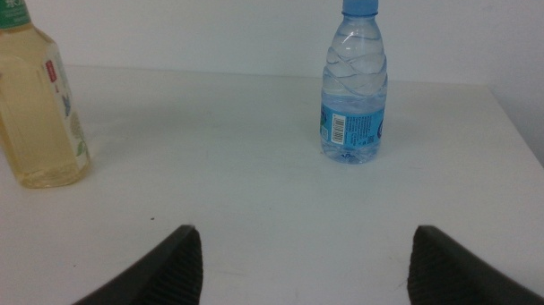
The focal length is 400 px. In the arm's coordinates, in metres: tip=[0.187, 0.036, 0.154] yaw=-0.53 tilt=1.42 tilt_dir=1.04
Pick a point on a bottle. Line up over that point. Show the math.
Bottle: pixel (355, 80)
Spot straight below the gripper: below the picture
Error right in the picture ≈ 0.056 m
Error up in the picture ≈ 0.270 m
Picture right, in the arm's axes = (cos(yaw), sin(yaw)) = (cos(-0.53), sin(-0.53)) = (0.863, -0.506)
Picture up, in the arm's axes = (-sin(yaw), cos(yaw)) = (0.506, 0.863)
Move = error right * picture right + error up * picture up = 0.056 * (0.863, -0.506) + 0.270 * (0.506, 0.863) = (0.185, 0.205) m
Target = tip + move = (0.187, 0.036) + (0.185, 0.205) = (0.372, 0.241) m
Distance to move = sqrt(0.185^2 + 0.205^2) = 0.276 m
Already lined up (within 0.02 m)? 0.276 >= 0.02, so no
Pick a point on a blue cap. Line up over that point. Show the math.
Blue cap: pixel (359, 2)
Spot straight below the gripper: below the picture
Error right in the picture ≈ 0.055 m
Error up in the picture ≈ 0.273 m
Picture right, in the arm's axes = (cos(yaw), sin(yaw)) = (cos(-0.53), sin(-0.53)) = (0.863, -0.506)
Picture up, in the arm's axes = (-sin(yaw), cos(yaw)) = (0.506, 0.863)
Move = error right * picture right + error up * picture up = 0.055 * (0.863, -0.506) + 0.273 * (0.506, 0.863) = (0.186, 0.208) m
Target = tip + move = (0.187, 0.036) + (0.186, 0.208) = (0.373, 0.244) m
Distance to move = sqrt(0.186^2 + 0.208^2) = 0.279 m
Already lined up (within 0.02 m)? 0.279 >= 0.02, so no
